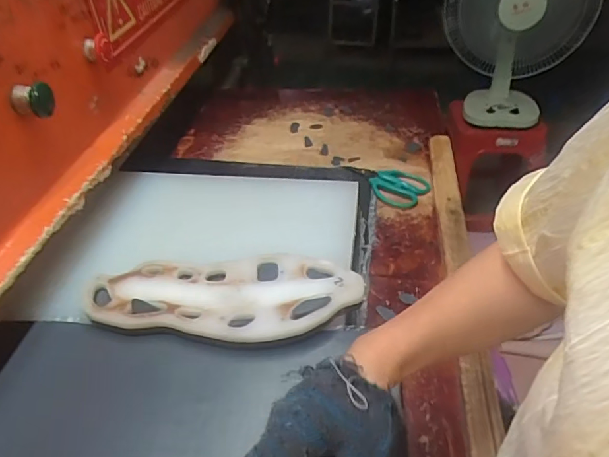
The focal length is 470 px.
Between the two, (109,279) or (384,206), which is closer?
(109,279)

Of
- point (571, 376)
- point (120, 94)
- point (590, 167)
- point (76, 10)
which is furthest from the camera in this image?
point (120, 94)

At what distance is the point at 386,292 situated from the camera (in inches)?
23.14

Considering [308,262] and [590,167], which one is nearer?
[590,167]

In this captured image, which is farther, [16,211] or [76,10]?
[76,10]

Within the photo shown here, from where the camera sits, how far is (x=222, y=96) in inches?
40.70

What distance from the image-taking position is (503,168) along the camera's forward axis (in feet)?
6.345

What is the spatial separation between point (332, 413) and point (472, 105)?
1.519 metres

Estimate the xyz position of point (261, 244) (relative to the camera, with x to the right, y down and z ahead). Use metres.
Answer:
(-0.069, 0.025, 0.765)

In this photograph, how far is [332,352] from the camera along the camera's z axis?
1.522 ft

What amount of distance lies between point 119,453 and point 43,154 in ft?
1.096

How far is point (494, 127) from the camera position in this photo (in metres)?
1.541

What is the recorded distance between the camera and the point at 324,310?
0.476 metres

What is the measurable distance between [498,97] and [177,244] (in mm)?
1291

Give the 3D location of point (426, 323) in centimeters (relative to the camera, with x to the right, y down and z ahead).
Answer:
(8.9, 7.0, 34.7)

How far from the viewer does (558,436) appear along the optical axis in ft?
0.672

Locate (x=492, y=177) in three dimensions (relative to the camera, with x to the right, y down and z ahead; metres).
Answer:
(0.774, -0.210, 1.949)

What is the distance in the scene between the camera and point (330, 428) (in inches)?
11.41

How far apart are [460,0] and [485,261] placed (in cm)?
117.9

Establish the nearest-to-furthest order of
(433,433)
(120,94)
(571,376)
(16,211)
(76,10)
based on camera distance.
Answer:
(571,376)
(433,433)
(16,211)
(76,10)
(120,94)

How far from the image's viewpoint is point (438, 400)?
47.0 cm

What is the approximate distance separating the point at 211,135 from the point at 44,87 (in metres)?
0.417

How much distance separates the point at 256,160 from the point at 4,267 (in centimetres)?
45.8
